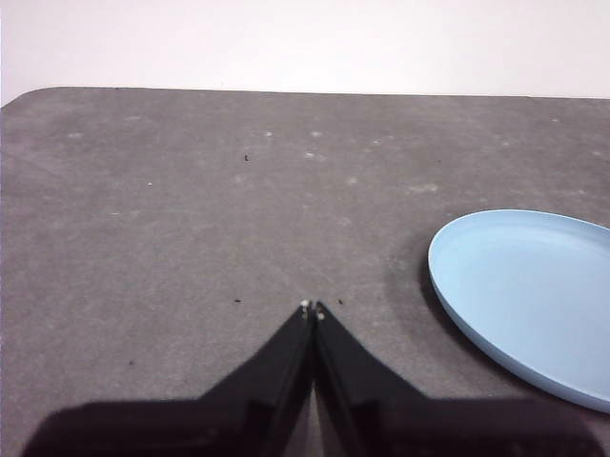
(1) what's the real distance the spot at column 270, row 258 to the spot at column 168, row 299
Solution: 3.3 inches or so.
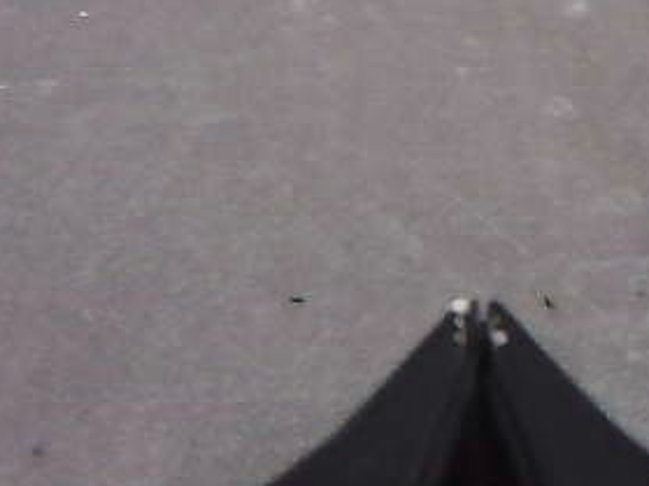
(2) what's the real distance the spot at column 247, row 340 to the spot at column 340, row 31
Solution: 7.0 inches or so.
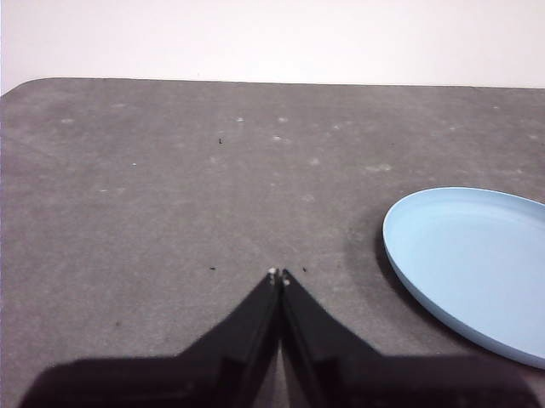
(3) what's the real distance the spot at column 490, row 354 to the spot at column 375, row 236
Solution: 5.1 inches or so.
